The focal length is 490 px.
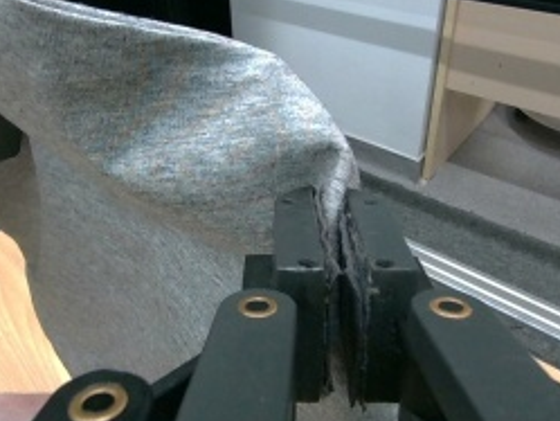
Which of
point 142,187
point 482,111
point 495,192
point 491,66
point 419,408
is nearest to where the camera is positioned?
point 419,408

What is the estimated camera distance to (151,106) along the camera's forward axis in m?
0.112

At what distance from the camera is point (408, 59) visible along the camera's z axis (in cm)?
134.7

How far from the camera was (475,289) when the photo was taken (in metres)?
1.197

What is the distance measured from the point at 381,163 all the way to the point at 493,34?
0.536 meters

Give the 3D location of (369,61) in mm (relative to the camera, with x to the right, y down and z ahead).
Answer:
(267, -440, 1432)

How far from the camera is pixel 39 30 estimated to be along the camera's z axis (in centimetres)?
10.5

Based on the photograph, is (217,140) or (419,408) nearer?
(419,408)

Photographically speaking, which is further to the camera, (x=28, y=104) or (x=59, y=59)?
(x=28, y=104)

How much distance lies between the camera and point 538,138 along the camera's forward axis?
5.490 ft

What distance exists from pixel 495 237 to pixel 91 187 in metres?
1.338

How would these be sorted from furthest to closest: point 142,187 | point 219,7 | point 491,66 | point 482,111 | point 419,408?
1. point 482,111
2. point 219,7
3. point 491,66
4. point 142,187
5. point 419,408

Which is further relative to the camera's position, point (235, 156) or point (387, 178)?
point (387, 178)

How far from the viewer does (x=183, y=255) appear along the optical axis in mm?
142

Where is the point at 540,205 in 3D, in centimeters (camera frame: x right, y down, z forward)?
(76.4, -1.4, 141.6)

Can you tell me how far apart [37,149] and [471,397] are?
17.1 centimetres

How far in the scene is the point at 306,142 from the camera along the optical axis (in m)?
0.100

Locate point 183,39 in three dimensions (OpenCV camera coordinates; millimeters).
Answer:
(-21, -37, 104)

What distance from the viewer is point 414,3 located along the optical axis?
1.246 m

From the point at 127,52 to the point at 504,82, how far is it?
4.330 ft

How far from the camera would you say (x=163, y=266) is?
0.515 feet

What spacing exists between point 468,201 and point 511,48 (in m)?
0.460

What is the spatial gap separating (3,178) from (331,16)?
1.384m
